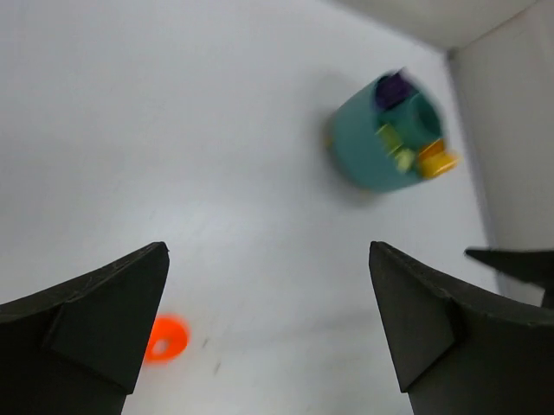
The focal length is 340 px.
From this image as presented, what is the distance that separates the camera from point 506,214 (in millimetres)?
690

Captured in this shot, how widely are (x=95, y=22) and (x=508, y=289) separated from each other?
79.8 cm

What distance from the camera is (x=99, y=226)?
1.001 feet

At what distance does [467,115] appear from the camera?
0.762 m

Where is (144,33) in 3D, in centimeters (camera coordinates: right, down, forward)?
(-15.0, -19.9, 37.3)

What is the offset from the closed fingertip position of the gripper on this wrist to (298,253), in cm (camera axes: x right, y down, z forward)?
(2.9, 3.4, 26.3)

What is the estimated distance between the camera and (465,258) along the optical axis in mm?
597

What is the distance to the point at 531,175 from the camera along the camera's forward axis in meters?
0.660

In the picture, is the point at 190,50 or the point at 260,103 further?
the point at 260,103

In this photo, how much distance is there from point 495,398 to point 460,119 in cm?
81.1

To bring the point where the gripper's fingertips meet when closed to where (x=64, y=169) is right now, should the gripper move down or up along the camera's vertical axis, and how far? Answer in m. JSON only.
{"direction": "up", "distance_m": 0.054}

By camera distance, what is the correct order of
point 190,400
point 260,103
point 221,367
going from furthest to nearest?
point 260,103 > point 221,367 > point 190,400

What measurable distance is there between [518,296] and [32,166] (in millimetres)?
814

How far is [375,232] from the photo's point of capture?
0.492m

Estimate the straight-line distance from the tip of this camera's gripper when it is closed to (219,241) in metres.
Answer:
0.222

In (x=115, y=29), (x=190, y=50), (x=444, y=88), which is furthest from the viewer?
(x=444, y=88)

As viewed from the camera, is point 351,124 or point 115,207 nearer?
point 115,207

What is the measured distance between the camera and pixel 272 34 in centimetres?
47.4

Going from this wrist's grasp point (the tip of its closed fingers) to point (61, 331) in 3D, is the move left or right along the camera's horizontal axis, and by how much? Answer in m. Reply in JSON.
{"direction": "left", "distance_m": 0.045}

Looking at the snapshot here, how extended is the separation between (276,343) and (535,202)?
1.965 feet

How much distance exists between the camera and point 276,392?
0.358 meters

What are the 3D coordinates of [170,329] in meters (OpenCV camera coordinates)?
(-0.100, 0.108, 0.309)

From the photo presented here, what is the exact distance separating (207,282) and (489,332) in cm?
30.7

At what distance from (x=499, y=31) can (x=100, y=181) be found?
0.836 metres

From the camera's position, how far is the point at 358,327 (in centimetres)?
43.6

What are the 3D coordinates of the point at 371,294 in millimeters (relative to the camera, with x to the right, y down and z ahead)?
(126, 112, 460)

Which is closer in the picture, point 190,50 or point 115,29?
point 115,29
